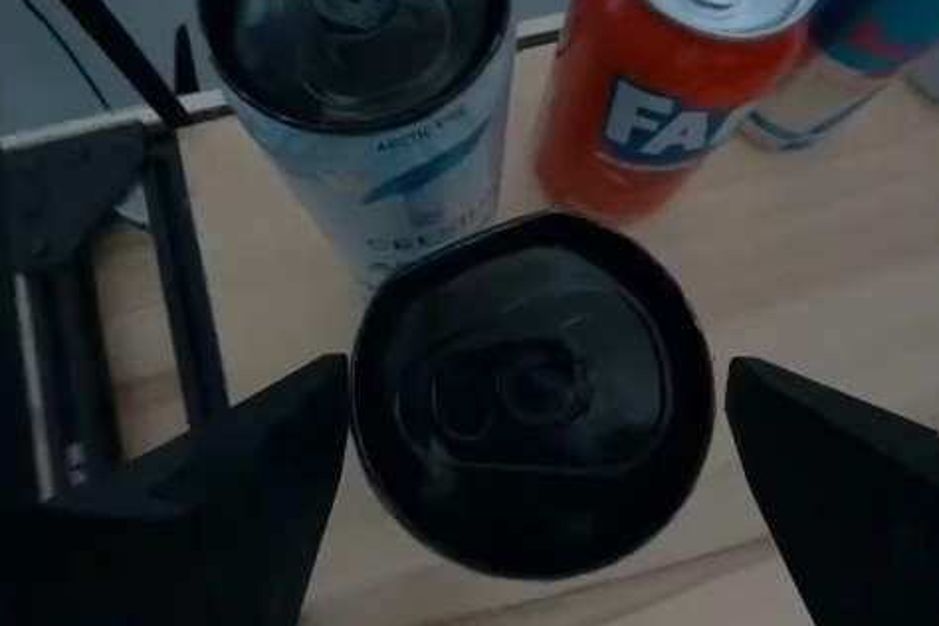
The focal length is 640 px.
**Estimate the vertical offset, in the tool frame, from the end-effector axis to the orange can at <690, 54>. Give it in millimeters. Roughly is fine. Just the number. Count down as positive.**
-54

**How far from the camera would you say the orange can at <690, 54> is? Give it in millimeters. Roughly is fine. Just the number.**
160

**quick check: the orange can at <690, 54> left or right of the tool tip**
right

